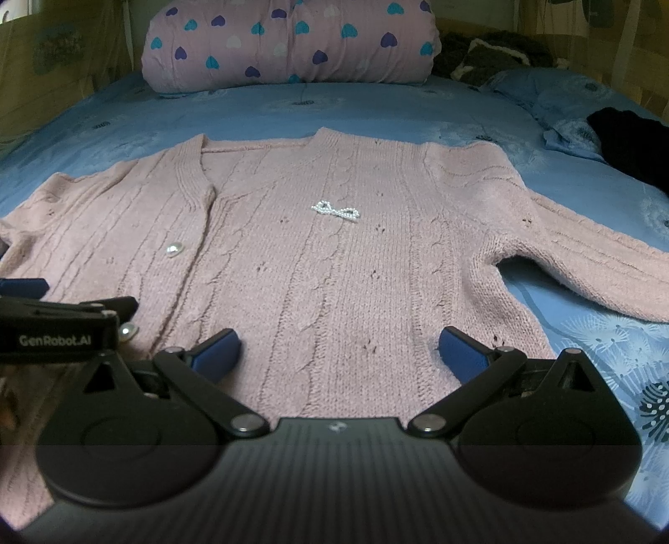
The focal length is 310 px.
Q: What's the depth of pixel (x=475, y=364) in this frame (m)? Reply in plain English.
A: Along the camera's viewing axis, pixel (x=475, y=364) is 0.096 m out.
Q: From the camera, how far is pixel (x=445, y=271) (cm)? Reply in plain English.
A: From the viewpoint of this photo, pixel (x=445, y=271) is 17.5 cm away.
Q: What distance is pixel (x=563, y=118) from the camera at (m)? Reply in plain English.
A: From the viewpoint of this photo, pixel (x=563, y=118) is 0.450 m away.
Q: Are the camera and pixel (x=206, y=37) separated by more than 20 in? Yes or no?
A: yes
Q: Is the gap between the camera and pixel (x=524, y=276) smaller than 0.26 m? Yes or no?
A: yes
